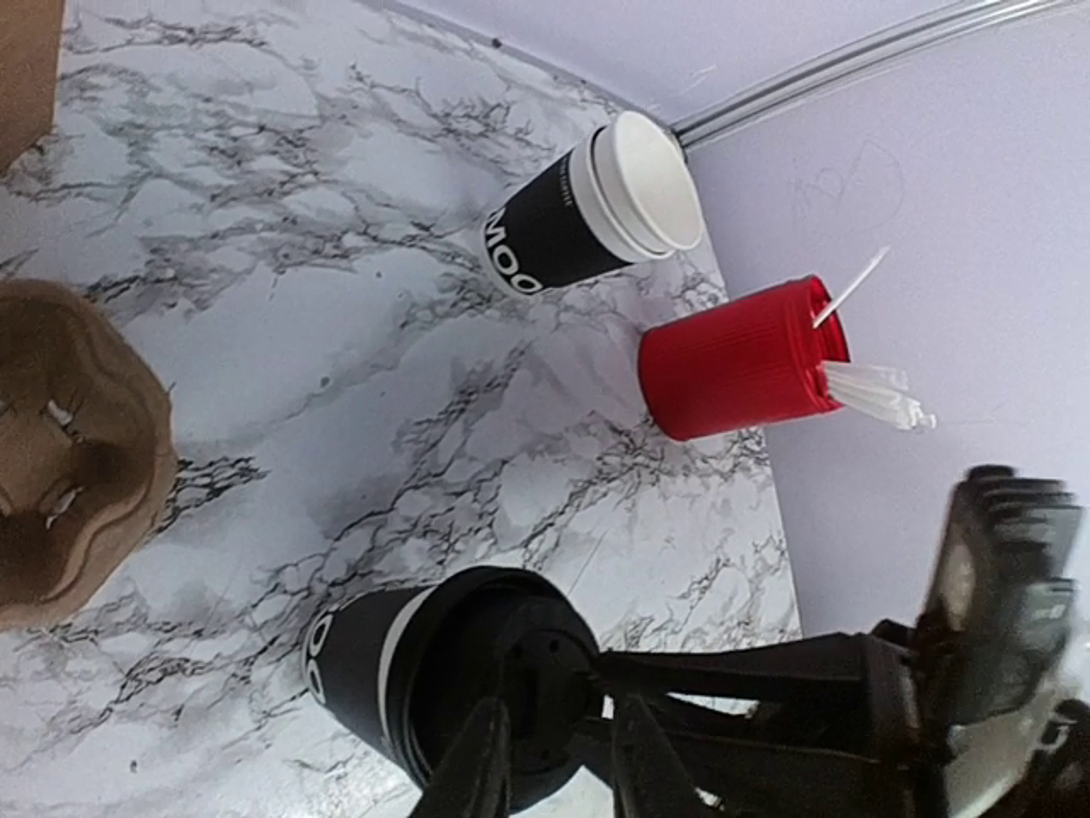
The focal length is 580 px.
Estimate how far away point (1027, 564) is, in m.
0.077
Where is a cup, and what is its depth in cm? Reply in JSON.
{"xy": [736, 365], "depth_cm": 41.8}
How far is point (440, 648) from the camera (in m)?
0.158
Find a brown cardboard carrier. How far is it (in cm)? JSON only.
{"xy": [89, 460], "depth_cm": 17.6}
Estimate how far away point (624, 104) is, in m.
0.580
